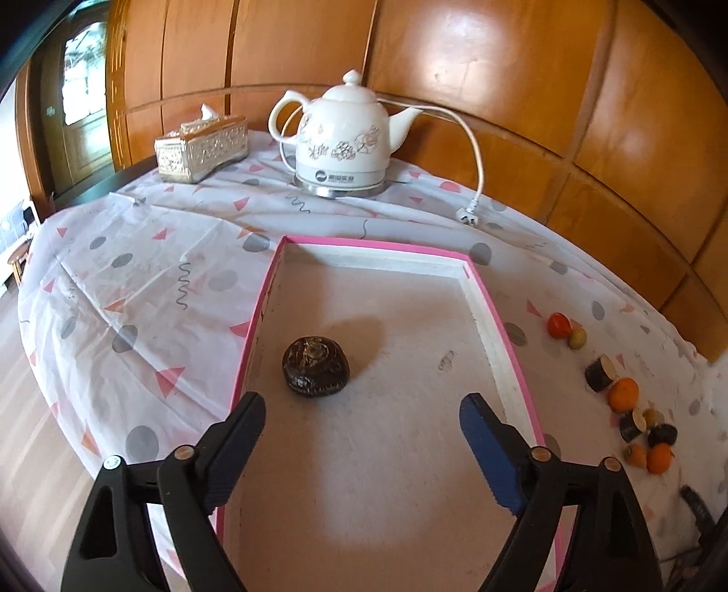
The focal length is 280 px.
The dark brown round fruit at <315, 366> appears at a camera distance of 0.164 m.
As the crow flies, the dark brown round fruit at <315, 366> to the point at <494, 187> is 0.442 m.
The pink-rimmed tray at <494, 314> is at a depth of 0.215 m.
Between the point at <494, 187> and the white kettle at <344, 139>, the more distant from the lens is the point at <494, 187>.
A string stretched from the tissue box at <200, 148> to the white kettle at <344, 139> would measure 0.266 m.
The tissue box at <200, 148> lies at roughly 0.361 m from the camera.
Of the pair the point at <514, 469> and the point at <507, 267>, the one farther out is the point at <507, 267>.
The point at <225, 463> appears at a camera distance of 0.070 m.
